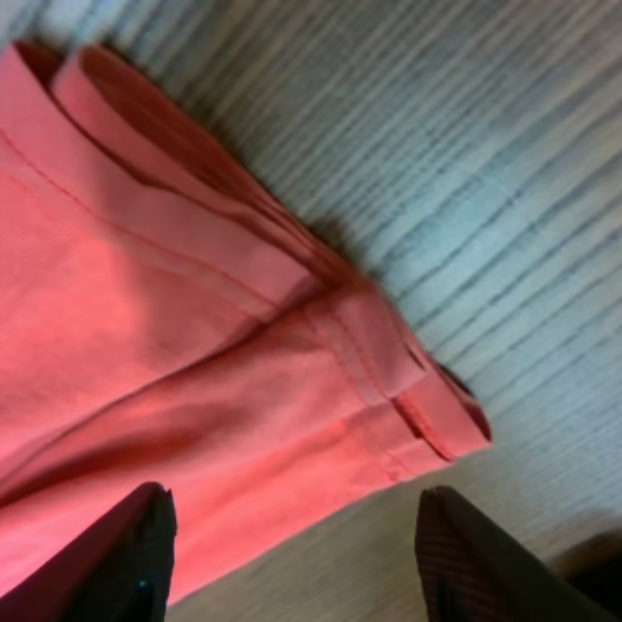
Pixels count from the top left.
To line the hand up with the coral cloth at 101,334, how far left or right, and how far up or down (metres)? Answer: 0.051 m to the left, then 0.004 m up.
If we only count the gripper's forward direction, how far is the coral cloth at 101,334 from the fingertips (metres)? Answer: Approx. 0.060 m.
